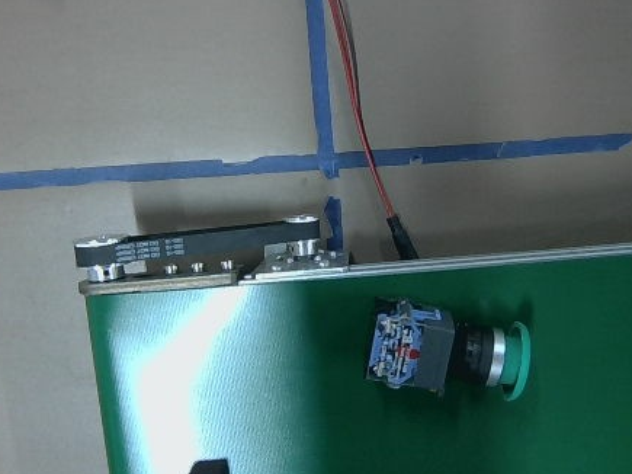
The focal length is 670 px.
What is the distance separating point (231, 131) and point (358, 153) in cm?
7.7

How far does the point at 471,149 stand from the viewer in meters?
0.40

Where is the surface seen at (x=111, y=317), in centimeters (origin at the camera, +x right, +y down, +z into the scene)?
(-10.2, 4.1, 35.1)

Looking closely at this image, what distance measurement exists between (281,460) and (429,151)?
0.640ft

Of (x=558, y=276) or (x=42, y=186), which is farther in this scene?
(x=42, y=186)

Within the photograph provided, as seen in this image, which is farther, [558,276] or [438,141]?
[438,141]

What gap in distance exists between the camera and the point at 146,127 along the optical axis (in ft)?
1.35

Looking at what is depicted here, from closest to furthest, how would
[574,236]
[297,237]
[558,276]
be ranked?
[558,276], [297,237], [574,236]

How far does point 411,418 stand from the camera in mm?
348

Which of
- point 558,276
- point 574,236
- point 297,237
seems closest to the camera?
point 558,276

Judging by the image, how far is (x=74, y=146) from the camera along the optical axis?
41.5 cm

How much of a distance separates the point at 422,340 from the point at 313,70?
0.571 feet

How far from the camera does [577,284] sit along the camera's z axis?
1.089 feet

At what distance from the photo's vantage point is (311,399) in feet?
1.15

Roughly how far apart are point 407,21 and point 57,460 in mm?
350

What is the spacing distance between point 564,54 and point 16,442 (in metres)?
0.42

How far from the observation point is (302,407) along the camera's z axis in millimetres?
351

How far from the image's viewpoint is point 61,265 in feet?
1.40

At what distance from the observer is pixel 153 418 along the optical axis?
0.36 metres

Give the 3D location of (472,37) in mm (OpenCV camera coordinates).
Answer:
(93, -119, 392)

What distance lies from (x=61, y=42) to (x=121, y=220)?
4.27 inches

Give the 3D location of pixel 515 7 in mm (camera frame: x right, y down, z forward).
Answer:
(118, -136, 388)
